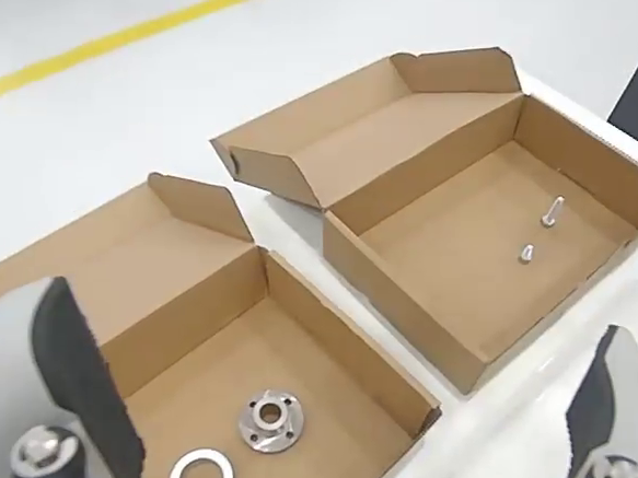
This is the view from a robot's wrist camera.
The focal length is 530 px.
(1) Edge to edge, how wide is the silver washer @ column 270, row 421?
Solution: 5.6 centimetres.
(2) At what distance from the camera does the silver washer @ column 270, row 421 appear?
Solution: 45.7 centimetres.
